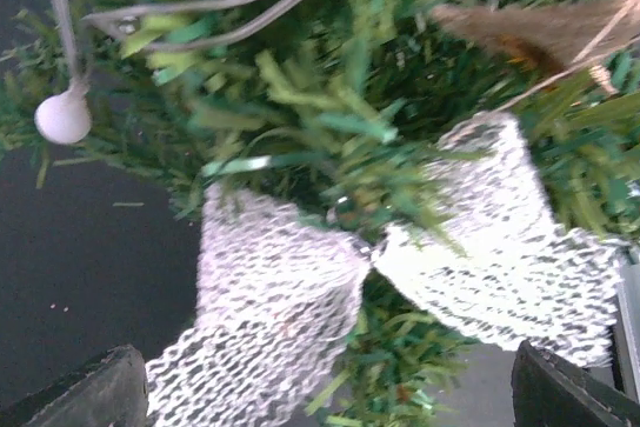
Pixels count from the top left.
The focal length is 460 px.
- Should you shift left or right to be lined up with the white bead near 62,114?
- Left!
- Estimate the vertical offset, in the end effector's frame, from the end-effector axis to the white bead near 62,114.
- 1.4 inches up in the wrist view.
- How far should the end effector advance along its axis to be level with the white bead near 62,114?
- 2.8 inches in the pointing direction.
